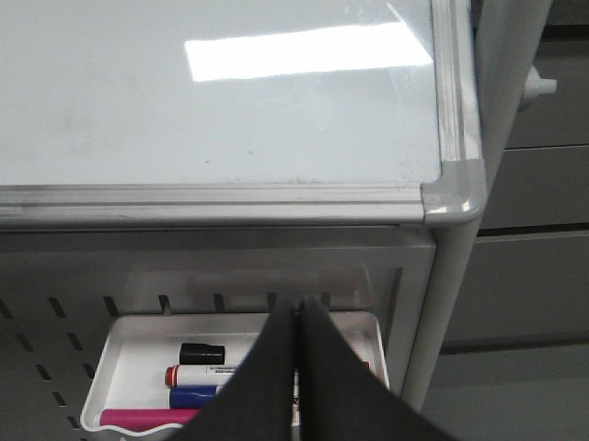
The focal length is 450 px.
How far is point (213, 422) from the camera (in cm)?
6.5
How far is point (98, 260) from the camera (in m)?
0.287
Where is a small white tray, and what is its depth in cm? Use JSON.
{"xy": [106, 363], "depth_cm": 32.0}
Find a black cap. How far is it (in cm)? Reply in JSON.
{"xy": [203, 353], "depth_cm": 33.6}
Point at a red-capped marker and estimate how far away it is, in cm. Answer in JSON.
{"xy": [207, 373], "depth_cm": 32.6}
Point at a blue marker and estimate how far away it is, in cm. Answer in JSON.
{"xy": [194, 396], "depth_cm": 31.1}
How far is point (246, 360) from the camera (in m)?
0.084
